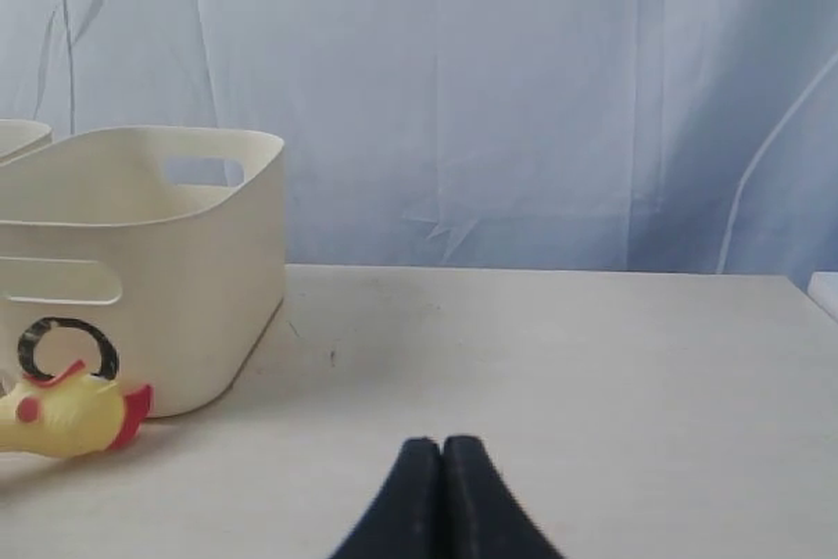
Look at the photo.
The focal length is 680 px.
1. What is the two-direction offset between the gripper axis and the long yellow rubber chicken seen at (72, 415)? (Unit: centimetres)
It's 21.6 cm to the left and 13.4 cm down in the gripper's frame.
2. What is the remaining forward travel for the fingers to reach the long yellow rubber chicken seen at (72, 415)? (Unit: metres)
About 0.263 m, forward only.
